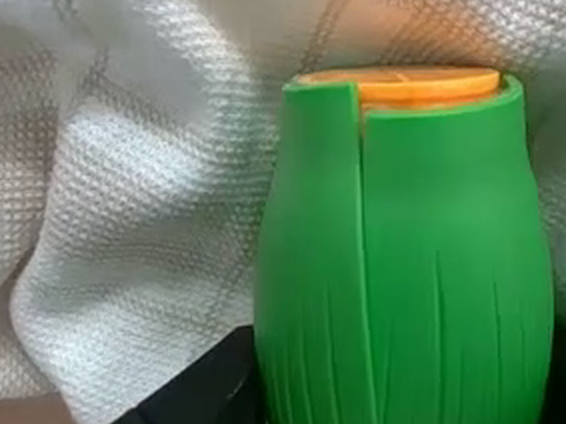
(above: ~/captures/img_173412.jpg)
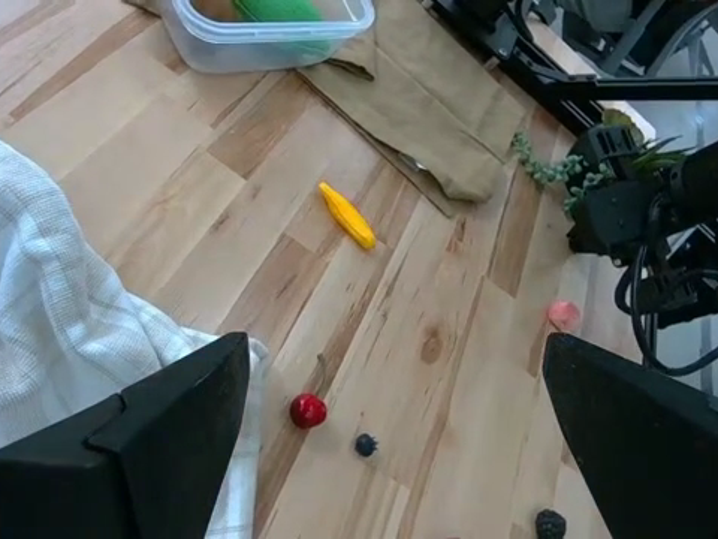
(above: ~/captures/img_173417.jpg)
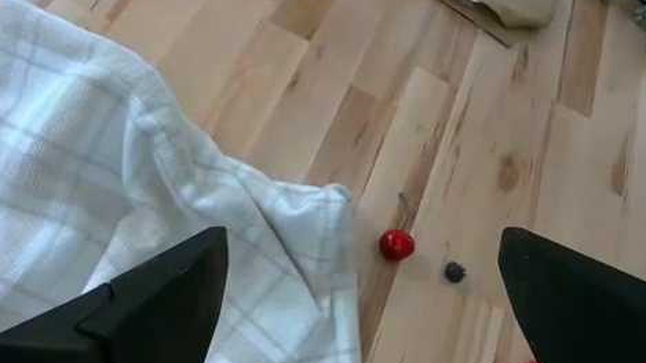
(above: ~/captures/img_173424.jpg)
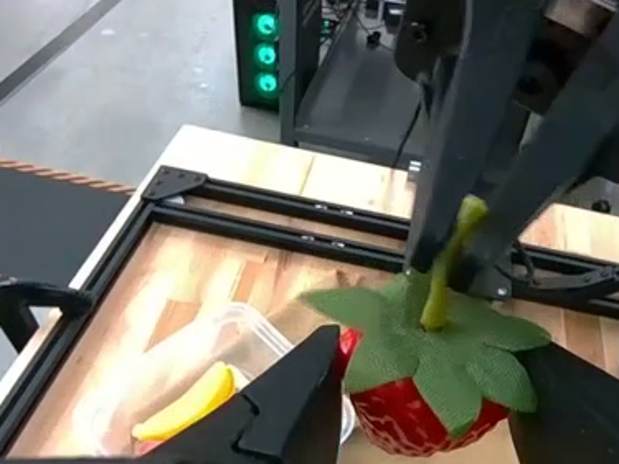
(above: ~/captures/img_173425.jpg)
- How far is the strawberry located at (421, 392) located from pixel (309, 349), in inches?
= 0.8
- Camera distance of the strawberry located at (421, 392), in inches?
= 3.5
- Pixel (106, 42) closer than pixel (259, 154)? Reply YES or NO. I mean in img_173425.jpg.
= NO
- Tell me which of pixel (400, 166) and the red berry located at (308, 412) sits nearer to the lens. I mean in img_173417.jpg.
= red berry located at (308, 412)
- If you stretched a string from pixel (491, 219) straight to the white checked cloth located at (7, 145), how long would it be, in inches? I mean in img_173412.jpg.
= 3.2
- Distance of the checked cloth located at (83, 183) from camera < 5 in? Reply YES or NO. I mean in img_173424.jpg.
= NO
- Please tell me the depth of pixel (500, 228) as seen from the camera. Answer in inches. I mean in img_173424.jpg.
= 13.7
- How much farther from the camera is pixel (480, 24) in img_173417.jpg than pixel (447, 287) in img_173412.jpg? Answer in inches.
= 20.2
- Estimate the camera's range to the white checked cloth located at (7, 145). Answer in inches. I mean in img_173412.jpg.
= 4.4
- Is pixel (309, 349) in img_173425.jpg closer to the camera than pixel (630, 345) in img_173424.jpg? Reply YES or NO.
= NO
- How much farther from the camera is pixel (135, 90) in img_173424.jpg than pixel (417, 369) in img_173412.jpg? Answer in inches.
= 6.4
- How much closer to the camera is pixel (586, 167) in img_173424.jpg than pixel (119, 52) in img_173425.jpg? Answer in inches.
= 87.1
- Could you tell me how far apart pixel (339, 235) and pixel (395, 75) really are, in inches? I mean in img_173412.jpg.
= 0.9
